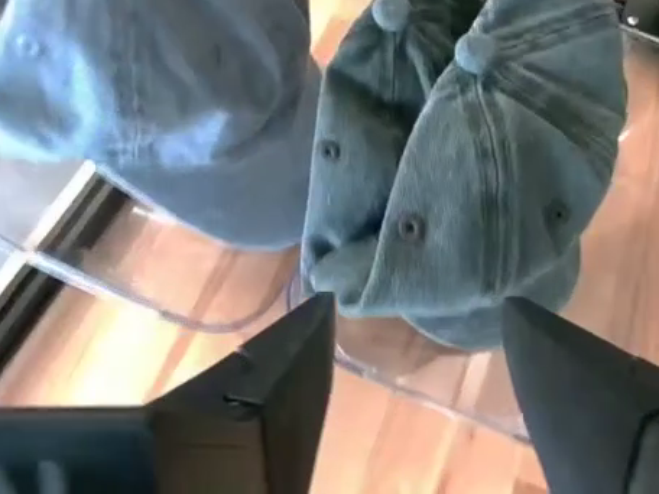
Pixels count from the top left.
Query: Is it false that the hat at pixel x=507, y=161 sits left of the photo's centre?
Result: yes
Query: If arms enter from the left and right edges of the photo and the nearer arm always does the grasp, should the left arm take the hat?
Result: no
